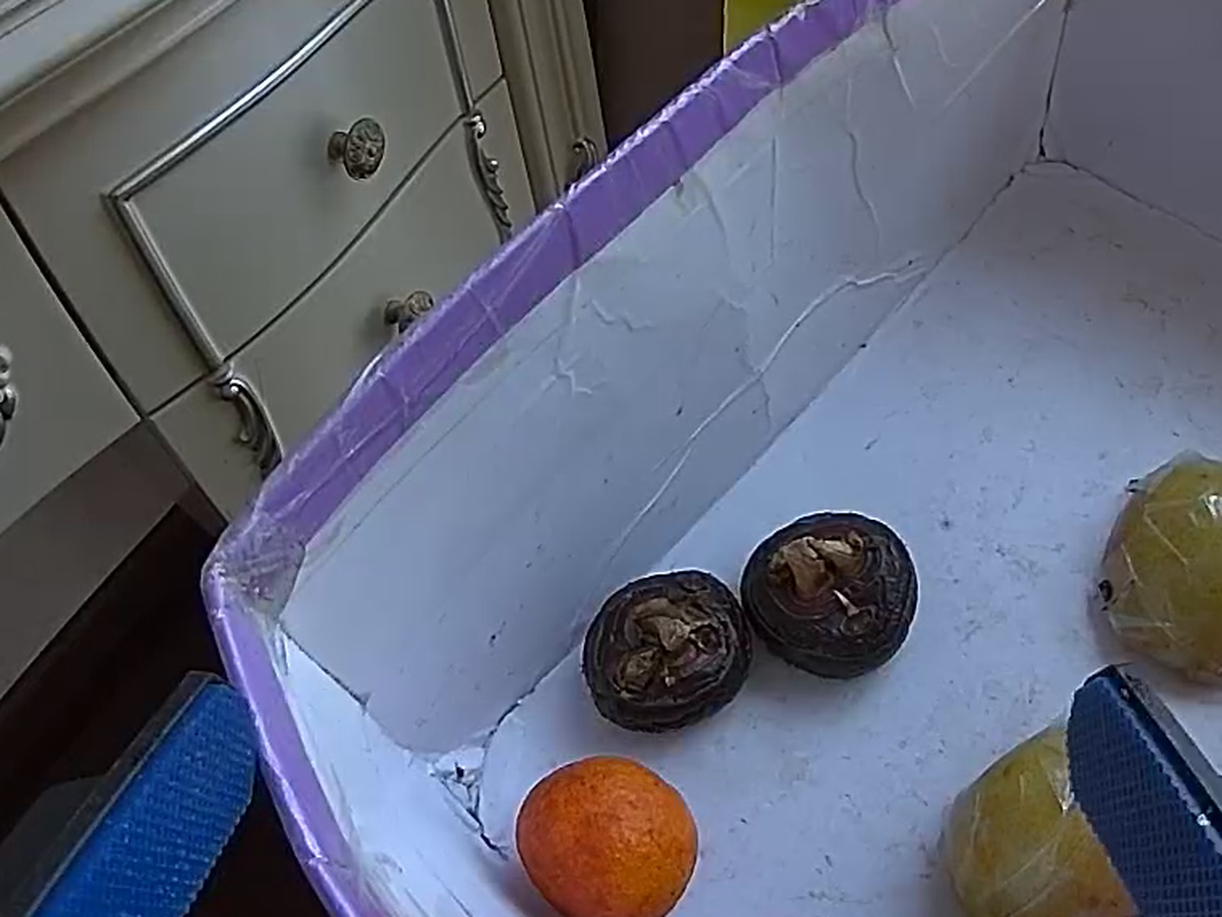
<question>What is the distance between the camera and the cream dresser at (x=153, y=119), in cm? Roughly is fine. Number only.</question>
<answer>34</answer>
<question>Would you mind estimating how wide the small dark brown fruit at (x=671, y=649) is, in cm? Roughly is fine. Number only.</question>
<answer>4</answer>
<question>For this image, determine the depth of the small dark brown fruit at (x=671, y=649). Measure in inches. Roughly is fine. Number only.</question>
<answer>9</answer>
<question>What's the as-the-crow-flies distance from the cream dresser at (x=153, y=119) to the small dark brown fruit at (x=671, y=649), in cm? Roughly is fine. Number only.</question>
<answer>29</answer>
